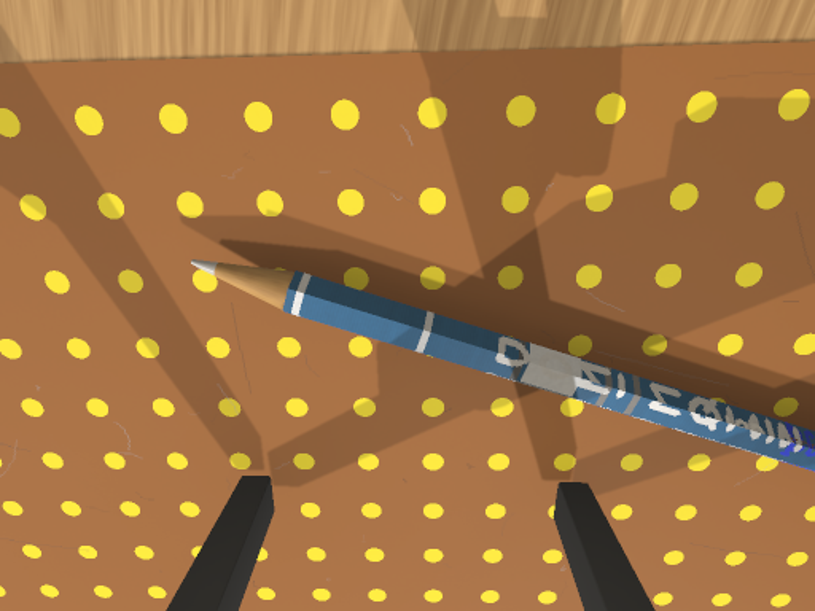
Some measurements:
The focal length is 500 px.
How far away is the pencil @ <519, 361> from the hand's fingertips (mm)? 40 mm
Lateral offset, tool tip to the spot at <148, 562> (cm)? left by 6.6 cm
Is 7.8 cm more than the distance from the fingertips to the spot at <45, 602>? no
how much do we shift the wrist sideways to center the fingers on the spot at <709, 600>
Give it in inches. right by 2.9 in
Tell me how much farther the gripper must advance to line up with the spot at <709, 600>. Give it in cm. 0.5 cm
